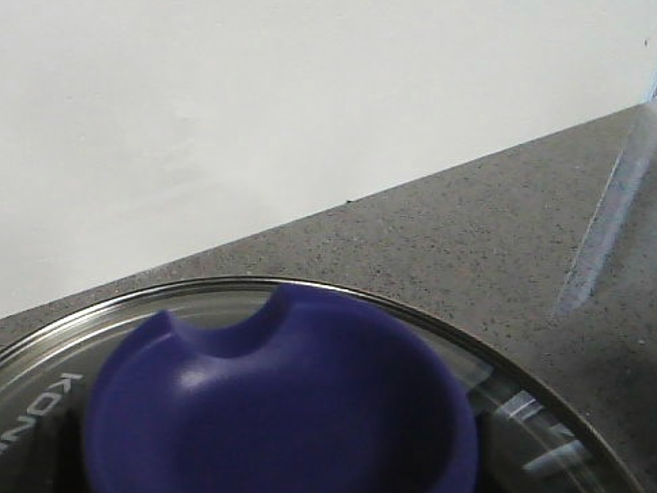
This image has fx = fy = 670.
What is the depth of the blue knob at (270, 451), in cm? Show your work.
Physical size ≈ 6.0 cm
Edges: (94, 491), (469, 407)
Size in pixels = sqrt((469 - 94)^2 + (491 - 407)^2) = 384 px
Depth = focal length * physical size / size in pixels = 670 * 6.0 / 384 = 10.5 cm
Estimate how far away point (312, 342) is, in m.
0.12
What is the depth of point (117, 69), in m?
0.35
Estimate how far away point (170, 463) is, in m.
0.11
